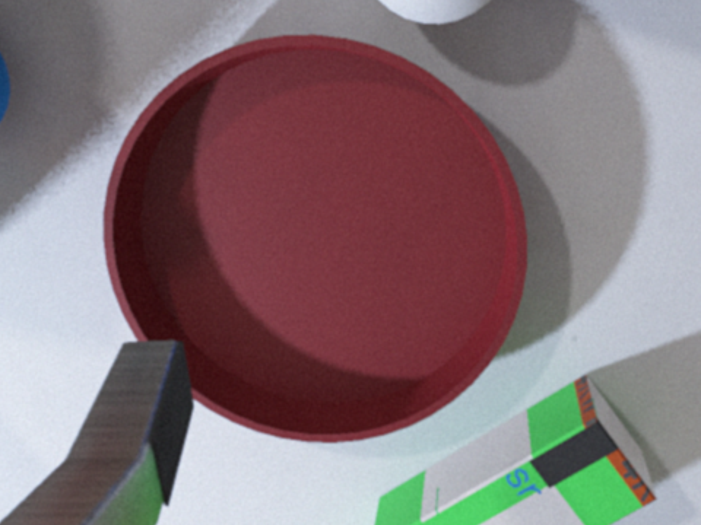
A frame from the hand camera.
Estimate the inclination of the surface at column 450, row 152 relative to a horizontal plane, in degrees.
0°

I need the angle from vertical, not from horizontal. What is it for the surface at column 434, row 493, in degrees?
0°

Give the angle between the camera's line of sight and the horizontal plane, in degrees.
70°

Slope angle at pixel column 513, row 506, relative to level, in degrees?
0°

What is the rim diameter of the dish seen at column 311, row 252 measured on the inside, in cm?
11.2 centimetres

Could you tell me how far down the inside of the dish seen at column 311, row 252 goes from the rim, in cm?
1.6 centimetres

